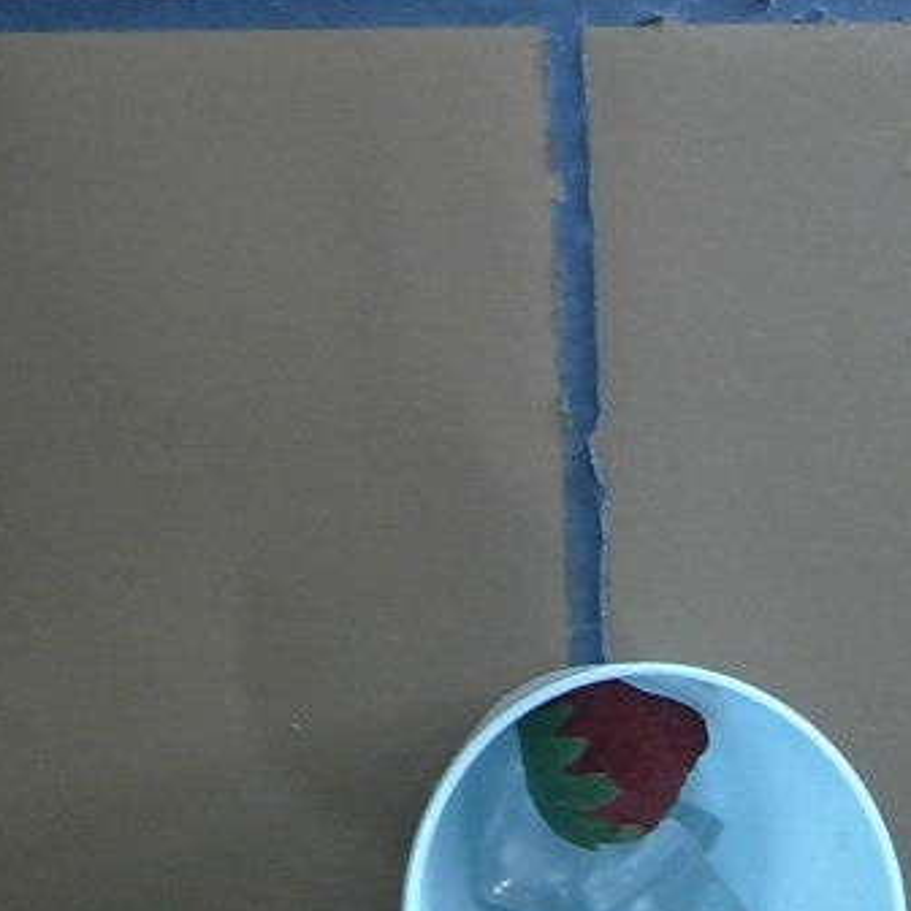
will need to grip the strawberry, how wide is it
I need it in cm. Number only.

3.8

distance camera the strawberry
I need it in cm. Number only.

25.6

